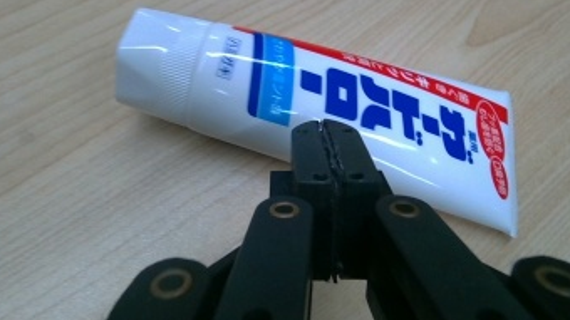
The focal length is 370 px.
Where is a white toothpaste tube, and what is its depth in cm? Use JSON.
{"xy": [232, 81], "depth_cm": 11.6}
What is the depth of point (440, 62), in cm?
17.1
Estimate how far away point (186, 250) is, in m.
0.127
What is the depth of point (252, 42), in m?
0.120
